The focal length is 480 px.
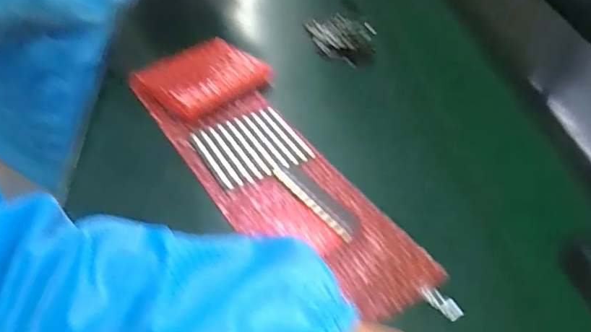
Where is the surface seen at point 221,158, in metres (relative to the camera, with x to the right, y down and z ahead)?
(-0.071, -0.007, 0.463)

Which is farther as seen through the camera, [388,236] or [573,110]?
[573,110]

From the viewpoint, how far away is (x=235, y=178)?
44.5cm

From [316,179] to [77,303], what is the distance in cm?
24.4

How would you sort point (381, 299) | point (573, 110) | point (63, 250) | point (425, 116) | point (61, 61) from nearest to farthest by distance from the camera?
point (63, 250) → point (381, 299) → point (425, 116) → point (573, 110) → point (61, 61)

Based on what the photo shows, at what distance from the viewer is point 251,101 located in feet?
1.719

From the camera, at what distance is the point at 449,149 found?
1.768 feet

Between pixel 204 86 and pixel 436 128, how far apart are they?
0.256 metres

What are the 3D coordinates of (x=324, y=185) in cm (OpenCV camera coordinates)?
(2.7, 1.8, 44.1)

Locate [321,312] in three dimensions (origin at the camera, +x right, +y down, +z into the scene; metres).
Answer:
(0.012, 0.071, 0.229)

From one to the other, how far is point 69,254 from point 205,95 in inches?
10.20

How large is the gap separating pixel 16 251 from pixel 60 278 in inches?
1.15

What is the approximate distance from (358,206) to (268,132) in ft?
0.418

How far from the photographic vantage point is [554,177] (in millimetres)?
507

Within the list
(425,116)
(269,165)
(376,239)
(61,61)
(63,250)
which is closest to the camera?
(63,250)

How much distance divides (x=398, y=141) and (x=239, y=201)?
24.7 cm

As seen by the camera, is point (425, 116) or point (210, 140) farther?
point (425, 116)

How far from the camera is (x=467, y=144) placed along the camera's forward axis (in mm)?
523

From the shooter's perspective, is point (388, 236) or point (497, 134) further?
point (497, 134)

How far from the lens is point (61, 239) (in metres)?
0.268

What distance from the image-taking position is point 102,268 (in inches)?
10.55

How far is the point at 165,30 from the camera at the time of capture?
90.5cm

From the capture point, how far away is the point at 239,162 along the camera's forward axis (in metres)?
0.461
